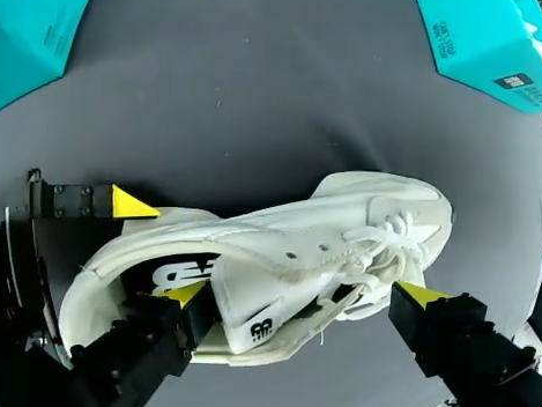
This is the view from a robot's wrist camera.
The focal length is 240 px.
the tongue at pixel (255, 318) distance from viewpoint (inches) = 3.8
range to the point at (257, 333) (inches) = 3.9
depth at the point at (316, 116) (inches) = 7.6
the point at (261, 187) camera depth (inches) = 7.5
closest between the point at (469, 140) and the point at (185, 178) = point at (185, 178)
lens-to-point at (123, 137) distance (inches) = 6.5
depth at the point at (172, 148) (inches) = 6.9
estimated 3D distance, the point at (172, 148) to the tongue at pixel (255, 318) (inches) = 5.5
